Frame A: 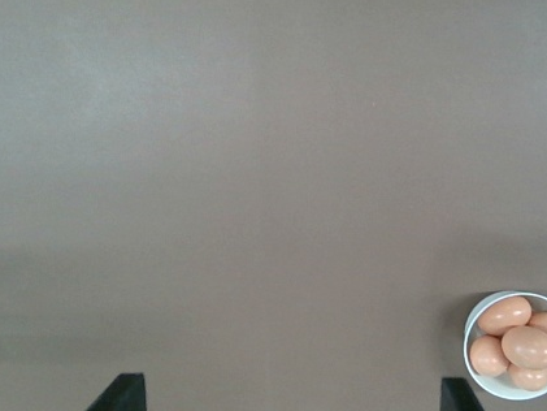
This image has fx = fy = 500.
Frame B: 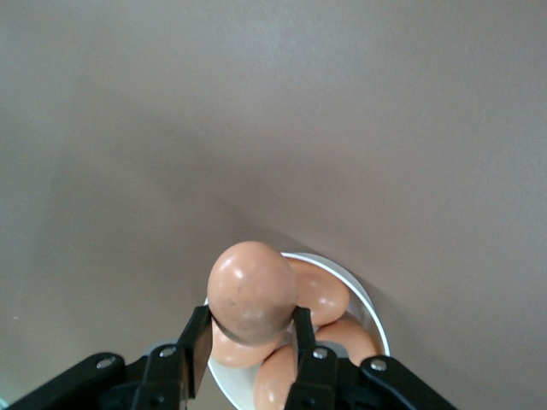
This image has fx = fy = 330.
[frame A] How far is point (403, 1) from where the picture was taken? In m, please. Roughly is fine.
Approx. 0.51 metres.
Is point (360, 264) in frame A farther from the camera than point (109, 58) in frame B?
Yes.
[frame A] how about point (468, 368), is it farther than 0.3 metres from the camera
Yes.
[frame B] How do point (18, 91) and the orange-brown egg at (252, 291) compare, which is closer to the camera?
The orange-brown egg at (252, 291).
